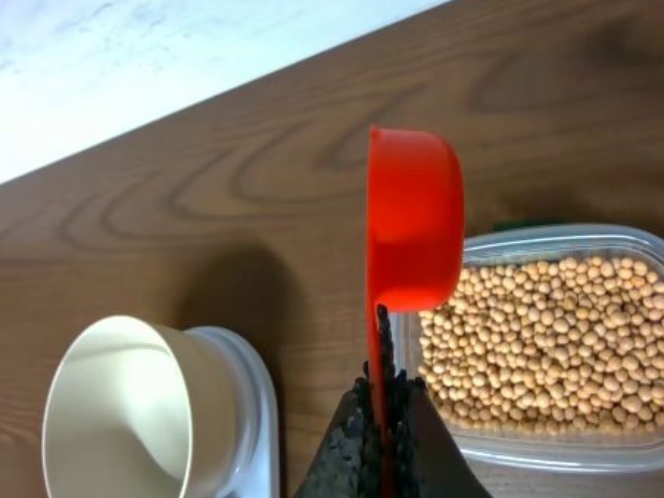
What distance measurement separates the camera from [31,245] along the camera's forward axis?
2.160ft

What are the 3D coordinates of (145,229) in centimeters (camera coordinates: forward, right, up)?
(53.5, -20.1, 2.1)

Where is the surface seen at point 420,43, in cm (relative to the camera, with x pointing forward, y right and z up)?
(38.5, 7.2, 16.7)

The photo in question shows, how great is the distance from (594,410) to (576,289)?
6.2 centimetres

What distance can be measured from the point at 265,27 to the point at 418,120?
15.2cm

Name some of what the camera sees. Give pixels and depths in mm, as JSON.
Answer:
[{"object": "bowl", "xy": [112, 419], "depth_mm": 428}]

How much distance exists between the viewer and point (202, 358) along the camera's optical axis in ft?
1.184

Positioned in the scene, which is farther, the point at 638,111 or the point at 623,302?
the point at 638,111

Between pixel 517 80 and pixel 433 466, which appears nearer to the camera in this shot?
pixel 433 466

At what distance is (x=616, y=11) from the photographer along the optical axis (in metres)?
0.306

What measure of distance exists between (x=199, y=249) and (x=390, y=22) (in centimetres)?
27.6

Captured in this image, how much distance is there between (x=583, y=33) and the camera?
1.035 feet

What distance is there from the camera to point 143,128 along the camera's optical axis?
1.860ft

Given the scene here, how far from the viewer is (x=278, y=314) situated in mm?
417

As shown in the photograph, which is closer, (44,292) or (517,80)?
(517,80)

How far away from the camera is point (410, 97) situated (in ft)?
1.253

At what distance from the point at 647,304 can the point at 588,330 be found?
0.101ft

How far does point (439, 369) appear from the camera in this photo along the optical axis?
27.4 centimetres
